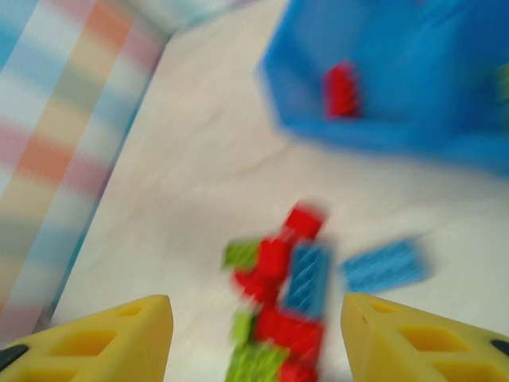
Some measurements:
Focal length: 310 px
Q: Which way, up or down in the wrist camera picture, should the jaws move so they point straight at the green brick at column 255, row 362?
A: down
Q: Determine if the end effector, advanced 300 mm along its pointing direction, would still be short of the eight-stud blue brick at column 305, row 298. Answer yes or no.
A: No
Q: Is the eight-stud blue brick at column 305, row 298 left or right of the robot hand?
A: right
Q: In gripper-forward terms, how far away is the green brick at column 255, row 362 from the tips? Measure in mm. No need to be exact.
A: 130
